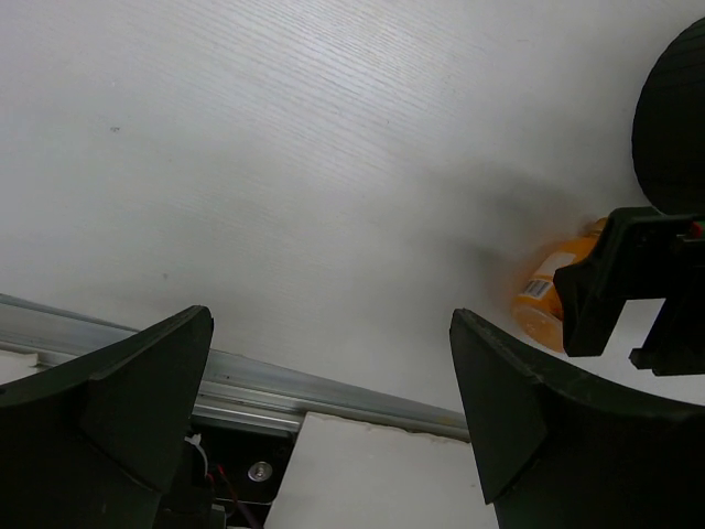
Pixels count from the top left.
Can you tell how far the metal rail @ [331, 386] is from the camera? A rough figure will do.
Roughly 374 mm.

Distance of point [112, 133] from the lens? A rough figure will do.
I'd say 284 mm.

Depth to point [553, 56], please. A rough figure will do.
That's 338 mm.

